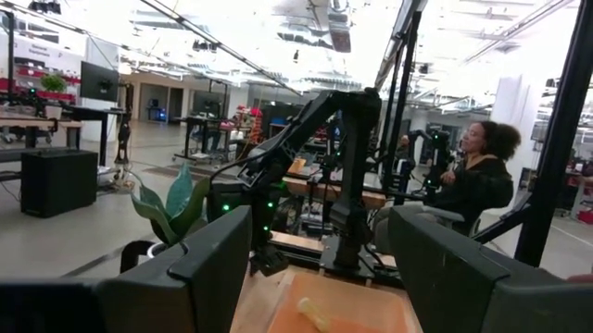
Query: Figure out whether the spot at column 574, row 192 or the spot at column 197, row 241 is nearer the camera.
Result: spot at column 197, row 241
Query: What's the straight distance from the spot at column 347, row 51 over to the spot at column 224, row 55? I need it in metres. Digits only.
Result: 2.19
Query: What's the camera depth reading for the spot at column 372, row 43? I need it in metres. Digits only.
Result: 4.93
